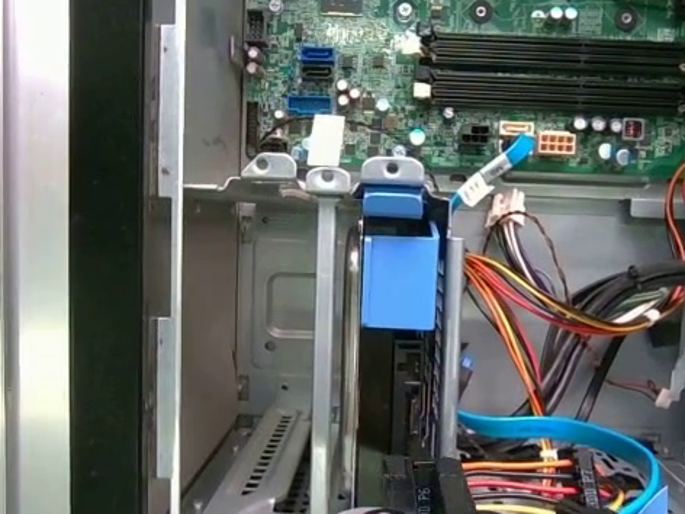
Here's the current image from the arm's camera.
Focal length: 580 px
### Tell which is farther away: the disk seen at (399, 272) or pixel (253, 249).
pixel (253, 249)

### does pixel (203, 115) sit closer to the lens than pixel (132, 215) does
nope

### What distance is the bay rails seen at (325, 339) from the camera at in centimeters? Leave out the unit.
16.8

### How far into the scene is pixel (528, 188), counting from the camera in centimeters? Leave out the unit.
30.3

### Of pixel (74, 28) and pixel (61, 183), which is a longer way from the camera?
pixel (61, 183)

### the depth at pixel (50, 278) in centimeters? Leave out the unit.
33.5

